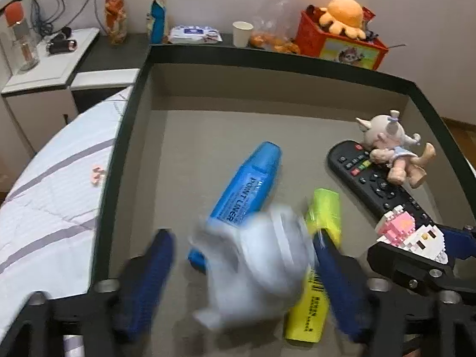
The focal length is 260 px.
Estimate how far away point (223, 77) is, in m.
0.221
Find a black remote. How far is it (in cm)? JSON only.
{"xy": [365, 178], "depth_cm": 19.5}
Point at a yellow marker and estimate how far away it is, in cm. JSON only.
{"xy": [306, 318], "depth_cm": 12.9}
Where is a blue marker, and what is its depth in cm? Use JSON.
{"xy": [247, 191], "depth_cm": 16.9}
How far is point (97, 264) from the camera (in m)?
0.095
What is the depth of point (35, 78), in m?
0.642
